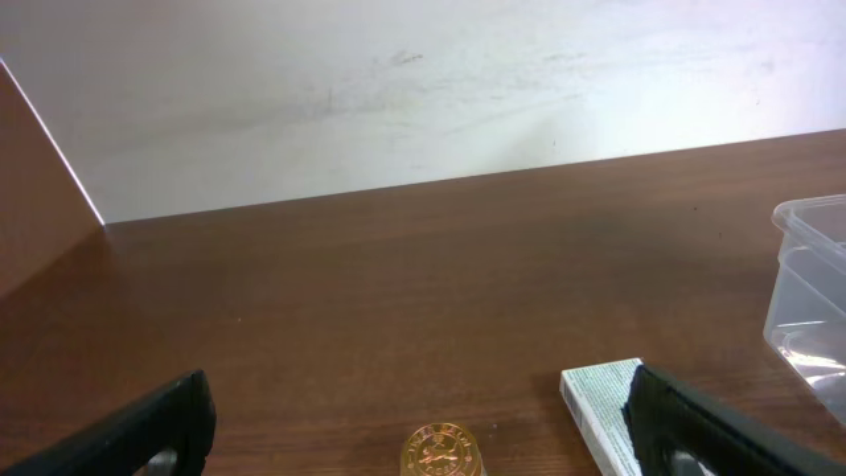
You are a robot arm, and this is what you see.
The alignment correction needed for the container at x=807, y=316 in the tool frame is 231 mm right and 82 mm down.
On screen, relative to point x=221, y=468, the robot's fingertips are higher.
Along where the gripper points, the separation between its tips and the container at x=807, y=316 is 139 mm.
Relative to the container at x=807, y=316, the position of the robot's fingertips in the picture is lower.
